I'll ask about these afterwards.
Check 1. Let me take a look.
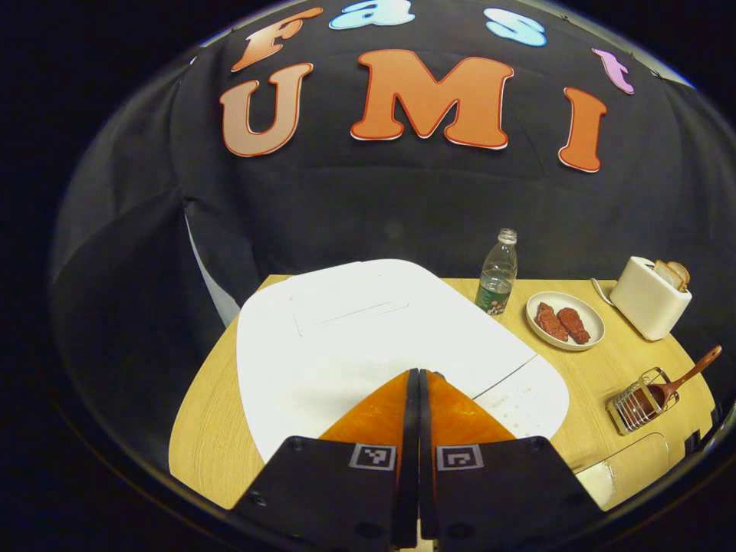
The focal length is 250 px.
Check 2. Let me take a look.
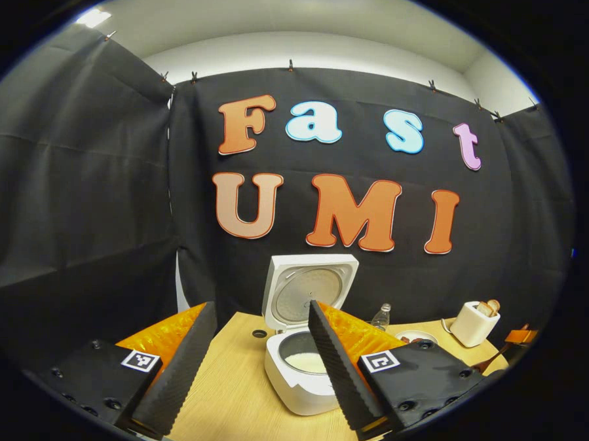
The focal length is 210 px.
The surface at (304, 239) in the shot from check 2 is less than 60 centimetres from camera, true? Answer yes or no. No
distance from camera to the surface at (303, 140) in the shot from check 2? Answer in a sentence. The range from the camera to the surface at (303, 140) in the shot from check 2 is 81.7 centimetres.
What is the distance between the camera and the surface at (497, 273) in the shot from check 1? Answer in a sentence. The z-distance from the camera to the surface at (497, 273) in the shot from check 1 is 35.6 centimetres.
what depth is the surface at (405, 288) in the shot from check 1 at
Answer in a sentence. From the lens, the surface at (405, 288) in the shot from check 1 is about 25.9 centimetres away.
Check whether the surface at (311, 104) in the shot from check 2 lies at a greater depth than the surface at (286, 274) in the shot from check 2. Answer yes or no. Yes
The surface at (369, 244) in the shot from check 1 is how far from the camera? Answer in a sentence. The surface at (369, 244) in the shot from check 1 appears at a camera distance of 65.9 centimetres.
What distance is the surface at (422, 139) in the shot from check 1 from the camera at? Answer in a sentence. The range from the camera to the surface at (422, 139) in the shot from check 1 is 46.5 centimetres.
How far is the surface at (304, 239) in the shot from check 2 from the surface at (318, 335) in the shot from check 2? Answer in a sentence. Measured in 3D, the distance from the surface at (304, 239) in the shot from check 2 to the surface at (318, 335) in the shot from check 2 is 72.6 centimetres.
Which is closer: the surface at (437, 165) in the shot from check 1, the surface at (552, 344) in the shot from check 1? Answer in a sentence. Comparing how far the surface at (437, 165) in the shot from check 1 and the surface at (552, 344) in the shot from check 1 are from the camera, the nearer is the surface at (552, 344) in the shot from check 1.
